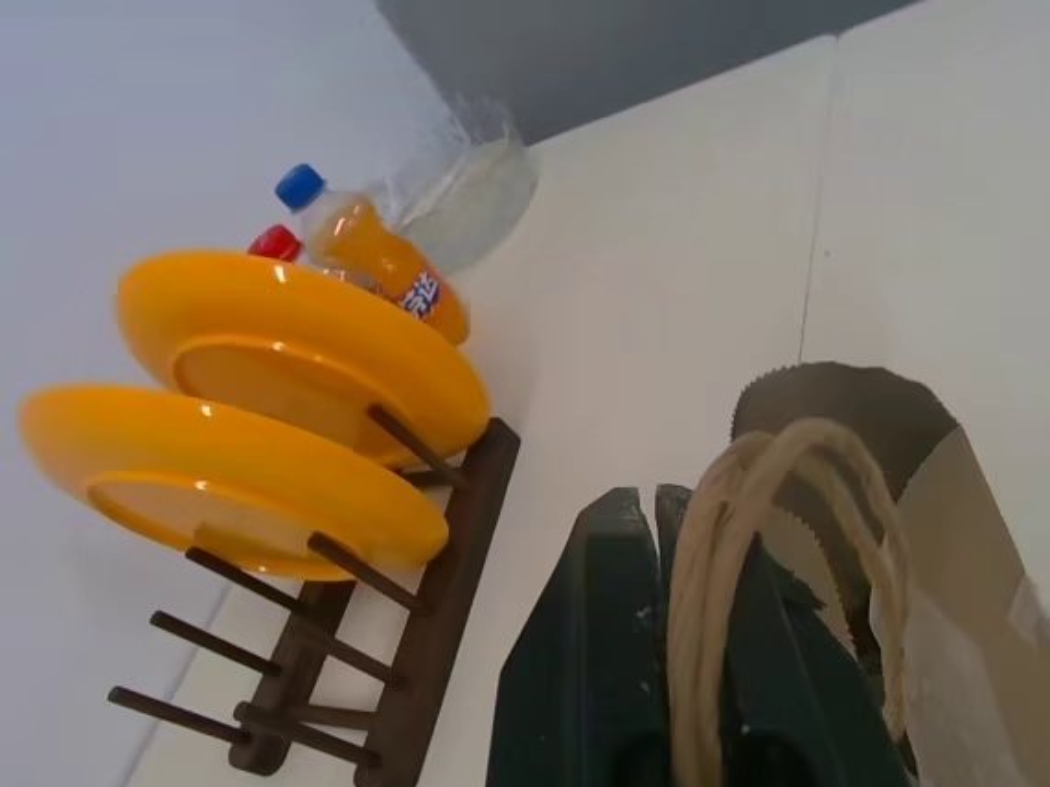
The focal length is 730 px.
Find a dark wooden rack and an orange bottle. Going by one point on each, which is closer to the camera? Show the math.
Dark wooden rack: at (434, 615), depth ≈ 36.0 cm
Orange bottle: at (341, 228), depth ≈ 43.7 cm
Comparison: 36.0 < 43.7
Answer: dark wooden rack
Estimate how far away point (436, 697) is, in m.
0.346
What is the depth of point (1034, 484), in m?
0.258
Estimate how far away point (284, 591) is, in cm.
43.4
